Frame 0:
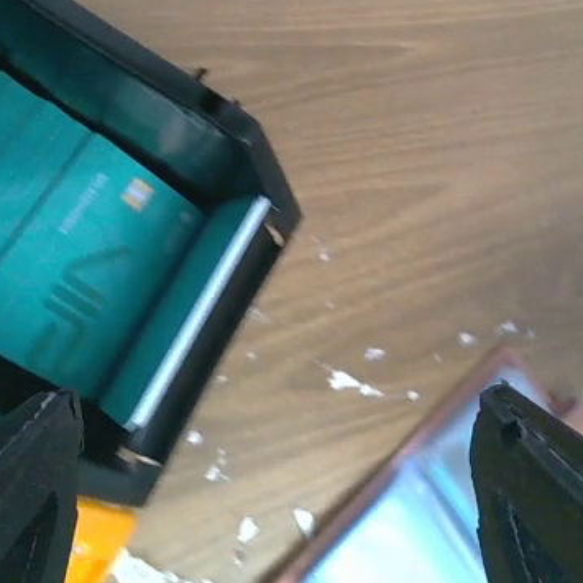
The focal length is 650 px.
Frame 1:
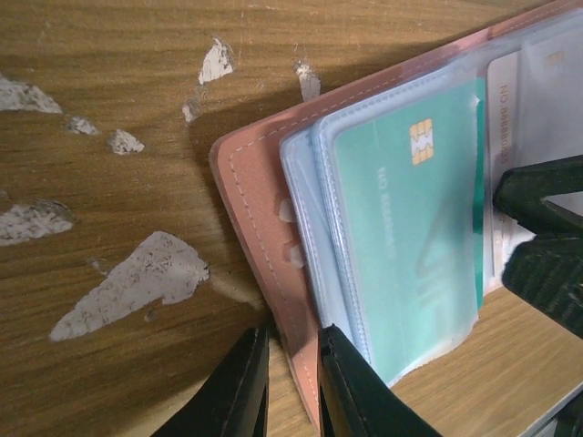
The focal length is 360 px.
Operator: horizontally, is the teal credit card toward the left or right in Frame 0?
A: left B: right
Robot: A
